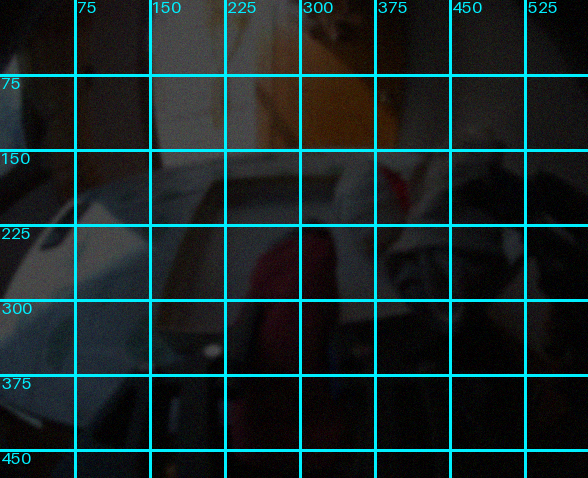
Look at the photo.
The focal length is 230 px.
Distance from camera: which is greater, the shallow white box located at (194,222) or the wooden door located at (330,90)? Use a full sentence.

Of the shallow white box located at (194,222) and the wooden door located at (330,90), the more distant from the viewpoint is the wooden door.

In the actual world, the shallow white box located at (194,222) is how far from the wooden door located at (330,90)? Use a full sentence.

The Euclidean distance from the shallow white box located at (194,222) to the wooden door located at (330,90) measures 1030 mm.

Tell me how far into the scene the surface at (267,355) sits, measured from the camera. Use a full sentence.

The range from the camera to the surface at (267,355) is 86 mm.

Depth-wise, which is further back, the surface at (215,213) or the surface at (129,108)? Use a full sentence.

Of the surface at (215,213) and the surface at (129,108), the camera is farther from the surface at (129,108).

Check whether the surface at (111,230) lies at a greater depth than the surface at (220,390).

Yes.

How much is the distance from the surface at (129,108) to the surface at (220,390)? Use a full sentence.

distance from the surface at (129,108) to the surface at (220,390) is roughly 1119 mm

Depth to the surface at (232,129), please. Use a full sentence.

The distance between the lens and the surface at (232,129) is 2575 mm.

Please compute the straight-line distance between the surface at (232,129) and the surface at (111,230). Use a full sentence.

The distance separating the surface at (232,129) and the surface at (111,230) is roughly 2841 mm.

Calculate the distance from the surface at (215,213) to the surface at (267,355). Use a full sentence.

The estimated distance from the surface at (267,355) to the surface at (215,213) is 239 mm.

